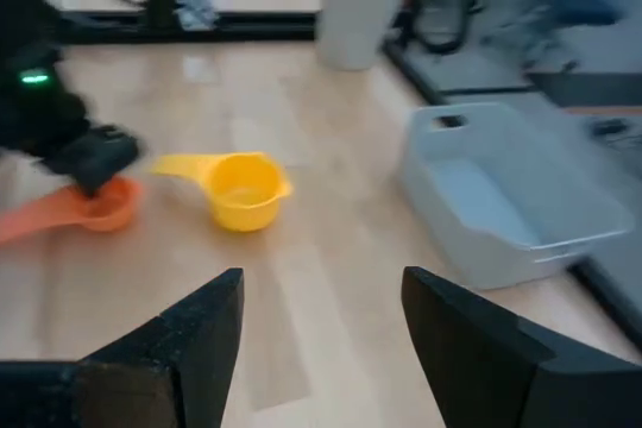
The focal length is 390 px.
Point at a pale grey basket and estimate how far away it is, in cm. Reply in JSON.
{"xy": [516, 213], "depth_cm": 44.6}
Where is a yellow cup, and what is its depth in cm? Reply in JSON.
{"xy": [241, 180], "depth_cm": 40.5}
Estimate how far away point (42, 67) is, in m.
0.271
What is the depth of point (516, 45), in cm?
293.6
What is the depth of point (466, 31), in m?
2.841
